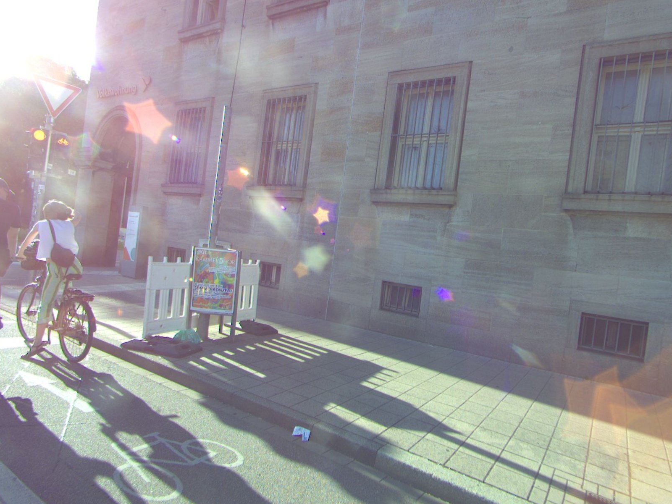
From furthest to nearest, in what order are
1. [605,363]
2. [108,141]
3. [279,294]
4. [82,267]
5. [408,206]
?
1. [108,141]
2. [279,294]
3. [408,206]
4. [605,363]
5. [82,267]

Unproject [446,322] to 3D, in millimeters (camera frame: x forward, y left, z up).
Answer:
(6956, -1897, -1169)

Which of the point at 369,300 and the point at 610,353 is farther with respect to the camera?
the point at 369,300

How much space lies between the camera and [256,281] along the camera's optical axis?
23.5 ft

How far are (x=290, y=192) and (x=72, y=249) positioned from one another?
467 centimetres

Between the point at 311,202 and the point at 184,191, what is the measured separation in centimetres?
421

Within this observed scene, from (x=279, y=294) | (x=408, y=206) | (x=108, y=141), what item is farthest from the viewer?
(x=108, y=141)

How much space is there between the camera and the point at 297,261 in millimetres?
8950

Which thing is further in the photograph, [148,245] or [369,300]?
[148,245]

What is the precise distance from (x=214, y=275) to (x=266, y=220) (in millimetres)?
3797

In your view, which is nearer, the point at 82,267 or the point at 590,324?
the point at 82,267

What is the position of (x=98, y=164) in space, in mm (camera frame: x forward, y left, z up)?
(14283, 7776, 2768)

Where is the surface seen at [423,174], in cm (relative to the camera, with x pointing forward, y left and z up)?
(772, -166, 140)

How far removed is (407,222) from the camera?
24.7 feet

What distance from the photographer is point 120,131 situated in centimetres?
1435

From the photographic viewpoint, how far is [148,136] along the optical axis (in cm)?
1249

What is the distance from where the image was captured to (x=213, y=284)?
589 centimetres

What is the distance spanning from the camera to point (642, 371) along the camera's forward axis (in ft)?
17.4

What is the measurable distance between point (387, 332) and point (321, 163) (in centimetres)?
365

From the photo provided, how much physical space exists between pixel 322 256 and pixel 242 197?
9.05 ft

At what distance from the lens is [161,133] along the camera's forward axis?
39.9 feet

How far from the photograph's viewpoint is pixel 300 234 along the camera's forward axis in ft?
29.4

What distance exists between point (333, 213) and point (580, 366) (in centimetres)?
509
